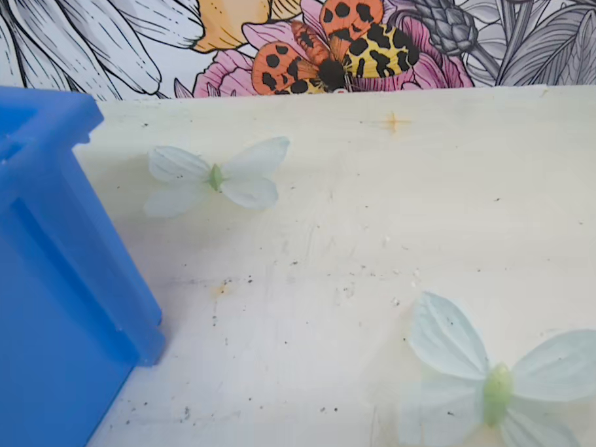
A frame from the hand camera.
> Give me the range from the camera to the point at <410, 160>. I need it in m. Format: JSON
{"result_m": 0.328}
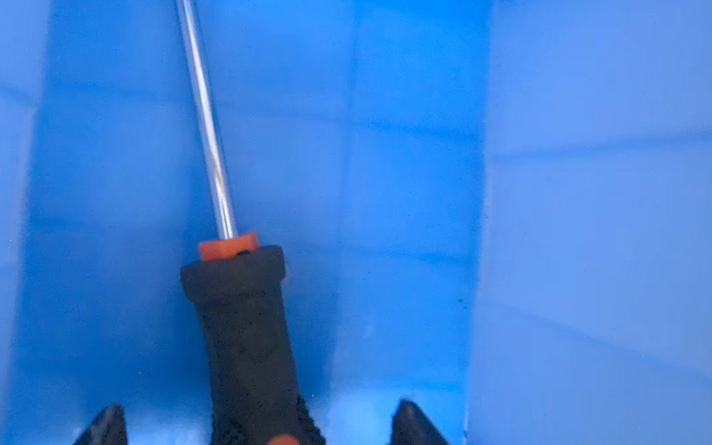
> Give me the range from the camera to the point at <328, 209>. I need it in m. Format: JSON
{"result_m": 0.124}
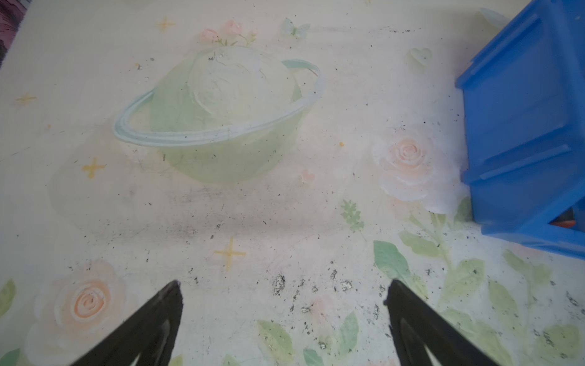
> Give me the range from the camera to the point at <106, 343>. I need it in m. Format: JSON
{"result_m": 0.061}
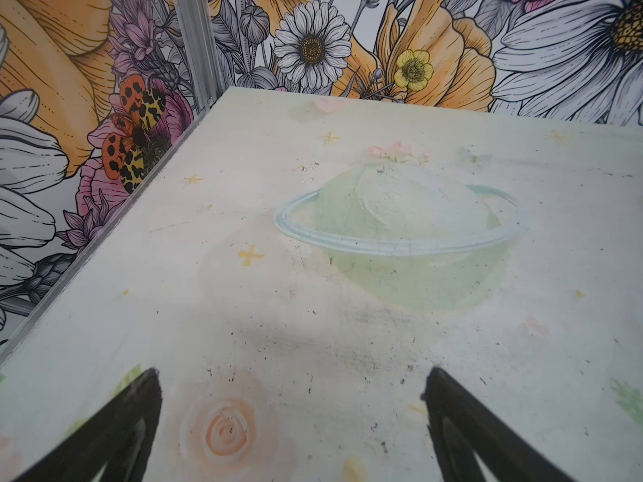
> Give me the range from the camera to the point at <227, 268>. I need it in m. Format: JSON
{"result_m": 0.247}
